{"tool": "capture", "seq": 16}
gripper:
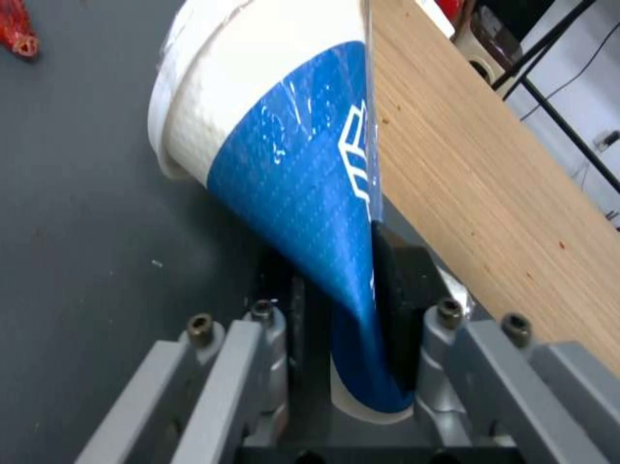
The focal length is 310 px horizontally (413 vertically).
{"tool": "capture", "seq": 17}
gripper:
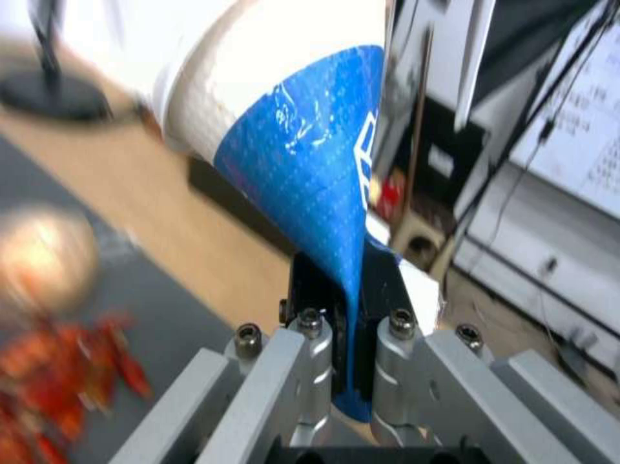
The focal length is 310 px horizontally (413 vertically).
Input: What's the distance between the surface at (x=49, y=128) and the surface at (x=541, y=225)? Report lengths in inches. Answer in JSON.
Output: {"estimate_in": 101.5}
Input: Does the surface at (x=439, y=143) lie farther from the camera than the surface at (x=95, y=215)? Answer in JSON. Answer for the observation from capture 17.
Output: {"estimate": true}
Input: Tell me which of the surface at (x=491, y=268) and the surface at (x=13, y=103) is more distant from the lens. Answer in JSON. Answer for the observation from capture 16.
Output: {"estimate": "surface at (x=491, y=268)"}
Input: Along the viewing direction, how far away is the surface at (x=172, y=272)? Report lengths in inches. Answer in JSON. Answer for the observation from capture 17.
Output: {"estimate_in": 14.8}
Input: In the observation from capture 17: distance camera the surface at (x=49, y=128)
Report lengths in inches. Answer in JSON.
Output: {"estimate_in": 18.9}
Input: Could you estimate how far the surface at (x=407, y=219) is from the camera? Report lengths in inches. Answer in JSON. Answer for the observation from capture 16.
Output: {"estimate_in": 6.3}
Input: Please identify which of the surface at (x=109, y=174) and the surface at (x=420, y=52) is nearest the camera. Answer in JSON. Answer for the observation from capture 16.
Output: {"estimate": "surface at (x=109, y=174)"}
